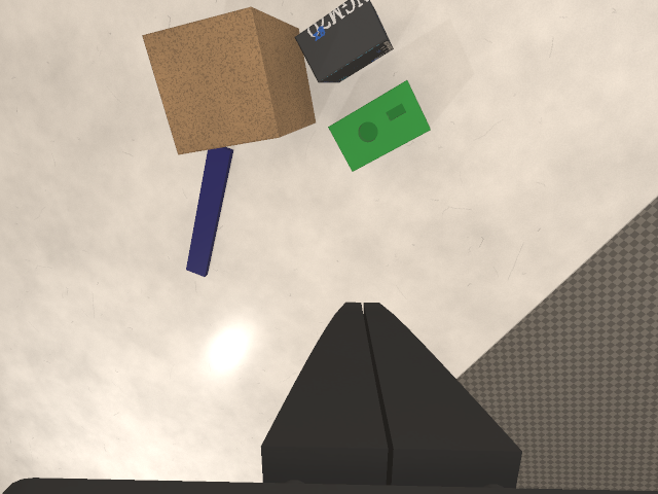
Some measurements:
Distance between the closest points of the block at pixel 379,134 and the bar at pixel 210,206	88 mm
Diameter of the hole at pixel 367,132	14 mm
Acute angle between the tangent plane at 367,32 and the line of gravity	90°
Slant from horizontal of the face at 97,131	0°
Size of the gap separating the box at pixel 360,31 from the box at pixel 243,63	14 mm
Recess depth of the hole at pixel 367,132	11 mm
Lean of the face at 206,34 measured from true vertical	90°
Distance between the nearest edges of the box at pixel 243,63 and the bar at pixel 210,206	13 mm
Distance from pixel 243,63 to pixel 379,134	112 mm
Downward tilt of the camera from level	65°
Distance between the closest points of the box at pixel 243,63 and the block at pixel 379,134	14 mm
